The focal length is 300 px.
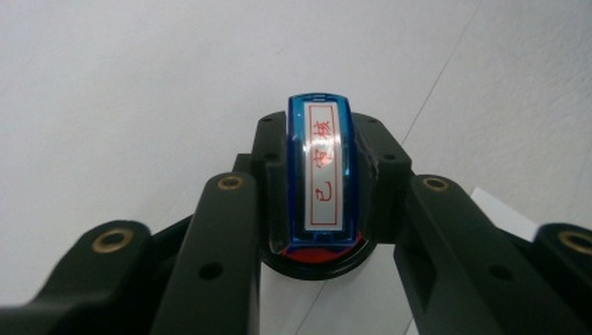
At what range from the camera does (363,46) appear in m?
0.182

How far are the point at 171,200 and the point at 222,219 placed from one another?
0.092 metres

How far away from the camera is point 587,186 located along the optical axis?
16.2 centimetres

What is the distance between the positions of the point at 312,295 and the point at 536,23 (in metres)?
0.223

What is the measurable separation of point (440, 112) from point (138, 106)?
0.166 m

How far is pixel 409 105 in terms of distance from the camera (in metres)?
0.171

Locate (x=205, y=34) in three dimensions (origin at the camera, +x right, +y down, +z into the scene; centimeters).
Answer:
(-5.3, -7.9, 17.8)

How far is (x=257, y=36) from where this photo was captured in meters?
0.179

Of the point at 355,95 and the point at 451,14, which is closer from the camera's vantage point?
the point at 355,95

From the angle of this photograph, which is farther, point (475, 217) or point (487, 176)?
point (487, 176)

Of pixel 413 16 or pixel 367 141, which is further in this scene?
pixel 413 16

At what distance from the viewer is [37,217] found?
0.457 ft

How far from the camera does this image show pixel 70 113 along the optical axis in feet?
0.514

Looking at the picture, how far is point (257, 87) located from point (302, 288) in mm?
107

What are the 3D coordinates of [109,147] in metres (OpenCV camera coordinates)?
(-0.094, -0.010, 0.152)

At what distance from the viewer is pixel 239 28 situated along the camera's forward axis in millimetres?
181

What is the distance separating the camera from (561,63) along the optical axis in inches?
7.40

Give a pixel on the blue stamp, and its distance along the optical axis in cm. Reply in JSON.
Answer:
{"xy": [320, 179], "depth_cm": 9.7}
